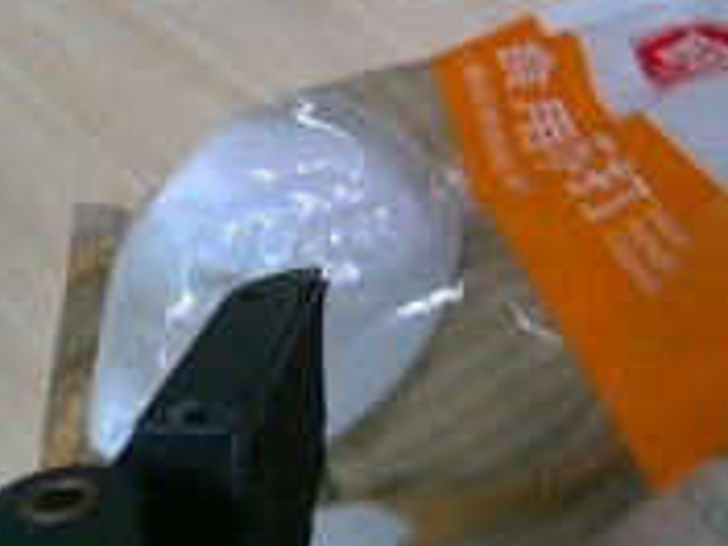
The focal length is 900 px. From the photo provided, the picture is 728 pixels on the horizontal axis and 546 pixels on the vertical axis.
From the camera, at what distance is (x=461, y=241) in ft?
0.551

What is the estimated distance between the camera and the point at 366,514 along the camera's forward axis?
143 millimetres

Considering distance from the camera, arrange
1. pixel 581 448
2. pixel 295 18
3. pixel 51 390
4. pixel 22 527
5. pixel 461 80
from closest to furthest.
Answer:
1. pixel 22 527
2. pixel 581 448
3. pixel 461 80
4. pixel 51 390
5. pixel 295 18

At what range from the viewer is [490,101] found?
200 mm

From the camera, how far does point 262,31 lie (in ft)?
0.855

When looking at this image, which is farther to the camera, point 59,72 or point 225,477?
point 59,72

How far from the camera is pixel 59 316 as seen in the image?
234mm

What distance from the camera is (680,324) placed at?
13.7cm

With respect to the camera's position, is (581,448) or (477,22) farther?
(477,22)

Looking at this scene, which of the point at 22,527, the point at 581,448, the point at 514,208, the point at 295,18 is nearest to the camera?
the point at 22,527

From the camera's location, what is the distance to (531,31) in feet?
0.690

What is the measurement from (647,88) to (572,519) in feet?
0.345

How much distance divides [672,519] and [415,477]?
0.041 meters

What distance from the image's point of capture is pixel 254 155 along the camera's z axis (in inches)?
7.12

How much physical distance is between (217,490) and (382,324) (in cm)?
9.2

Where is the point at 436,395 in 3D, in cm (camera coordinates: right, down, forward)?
(1.2, 2.0, 15.0)

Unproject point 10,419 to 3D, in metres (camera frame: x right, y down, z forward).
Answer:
(-0.085, 0.036, 0.226)

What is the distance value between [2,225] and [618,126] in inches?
6.68

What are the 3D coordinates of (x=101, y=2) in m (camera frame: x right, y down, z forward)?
(-0.080, -0.084, 0.285)

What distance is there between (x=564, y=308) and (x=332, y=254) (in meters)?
0.044

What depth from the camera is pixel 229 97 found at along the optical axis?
0.830 feet

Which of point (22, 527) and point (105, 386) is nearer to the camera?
point (22, 527)

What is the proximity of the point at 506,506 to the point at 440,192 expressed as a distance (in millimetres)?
67
